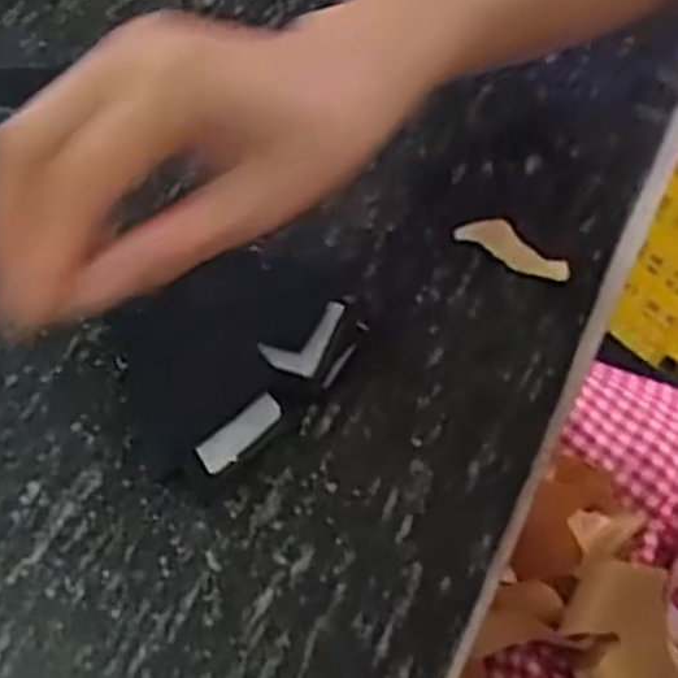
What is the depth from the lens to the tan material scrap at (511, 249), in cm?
40.2
